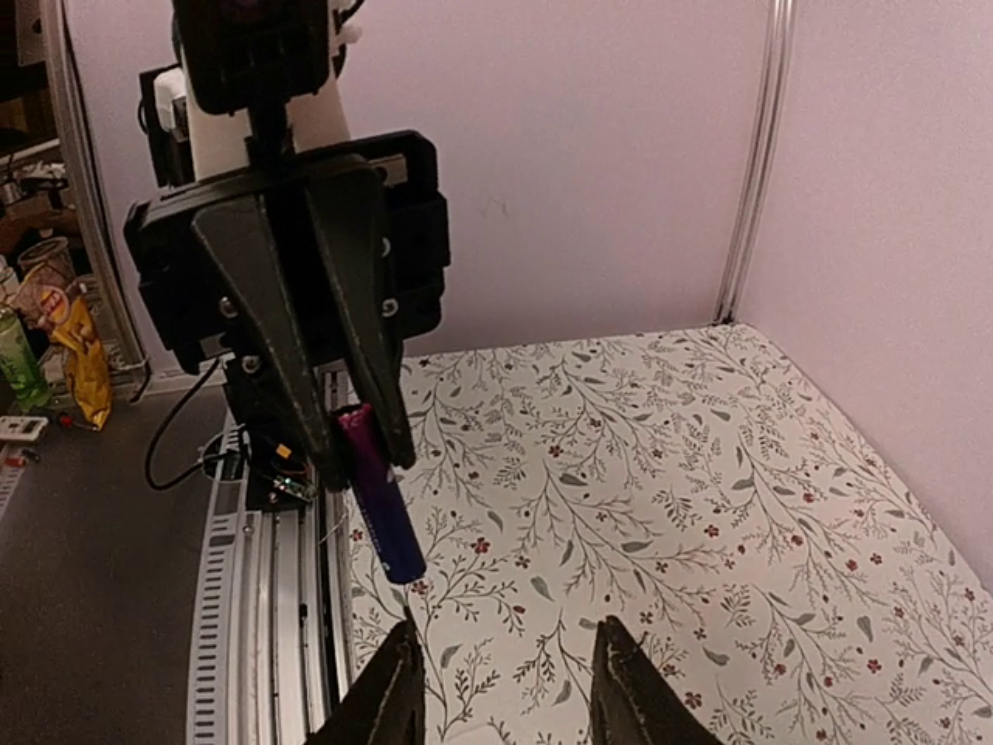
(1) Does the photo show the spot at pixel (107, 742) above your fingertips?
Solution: no
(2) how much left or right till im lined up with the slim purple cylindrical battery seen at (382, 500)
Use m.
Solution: left by 0.026
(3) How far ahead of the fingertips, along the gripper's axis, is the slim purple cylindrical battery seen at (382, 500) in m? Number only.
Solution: 0.026
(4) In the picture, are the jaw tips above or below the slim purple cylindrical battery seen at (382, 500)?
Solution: below
